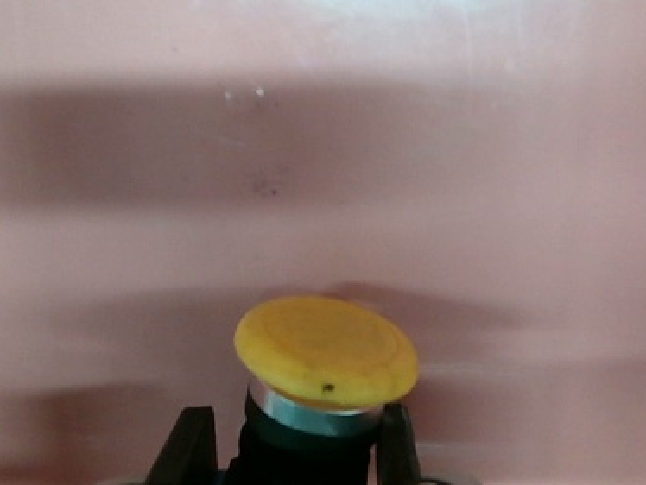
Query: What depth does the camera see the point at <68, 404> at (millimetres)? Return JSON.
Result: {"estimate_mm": 178}
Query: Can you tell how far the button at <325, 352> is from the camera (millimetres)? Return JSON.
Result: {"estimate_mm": 142}
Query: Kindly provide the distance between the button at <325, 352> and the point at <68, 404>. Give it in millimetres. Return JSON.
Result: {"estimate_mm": 79}
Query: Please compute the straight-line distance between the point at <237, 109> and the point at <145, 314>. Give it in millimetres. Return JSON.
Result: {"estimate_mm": 57}
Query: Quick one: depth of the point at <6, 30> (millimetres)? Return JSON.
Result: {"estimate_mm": 151}
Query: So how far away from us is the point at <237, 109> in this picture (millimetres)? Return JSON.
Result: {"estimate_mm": 155}
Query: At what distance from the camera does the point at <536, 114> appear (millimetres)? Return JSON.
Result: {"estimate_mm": 154}
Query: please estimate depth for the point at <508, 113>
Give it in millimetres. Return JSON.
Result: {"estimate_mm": 154}
